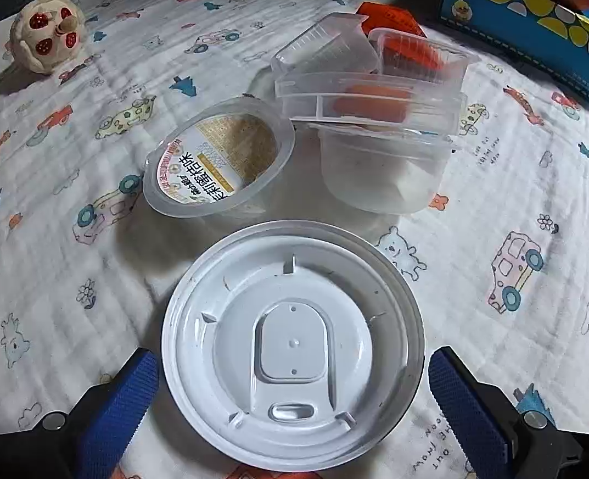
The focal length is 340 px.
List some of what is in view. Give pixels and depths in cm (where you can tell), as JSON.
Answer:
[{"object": "small labelled clear cup", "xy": [218, 166]}, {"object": "round white plastic lid", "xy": [292, 344], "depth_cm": 12.4}]

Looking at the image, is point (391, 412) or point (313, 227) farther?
point (313, 227)

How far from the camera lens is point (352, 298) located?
0.442ft

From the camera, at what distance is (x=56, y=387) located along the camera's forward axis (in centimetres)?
11.5

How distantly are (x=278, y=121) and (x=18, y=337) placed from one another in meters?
0.168

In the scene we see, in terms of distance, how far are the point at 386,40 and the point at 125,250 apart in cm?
17.2

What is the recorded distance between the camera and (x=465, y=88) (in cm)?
22.3

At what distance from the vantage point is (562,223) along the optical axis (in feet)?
0.524

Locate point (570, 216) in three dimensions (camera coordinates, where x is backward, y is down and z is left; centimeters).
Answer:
(-16.2, -1.7, -17.6)

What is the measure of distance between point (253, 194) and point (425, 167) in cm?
6.9

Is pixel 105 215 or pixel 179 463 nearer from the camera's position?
pixel 179 463

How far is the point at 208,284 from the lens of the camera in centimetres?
12.9

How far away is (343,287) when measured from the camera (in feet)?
0.447

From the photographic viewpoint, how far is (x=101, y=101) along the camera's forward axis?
0.213 meters

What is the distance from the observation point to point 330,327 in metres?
0.128

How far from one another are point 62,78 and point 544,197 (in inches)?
15.98

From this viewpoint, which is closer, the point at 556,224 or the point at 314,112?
the point at 314,112

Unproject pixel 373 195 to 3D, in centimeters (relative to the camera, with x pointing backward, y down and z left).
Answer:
(-13.1, -1.7, -3.1)
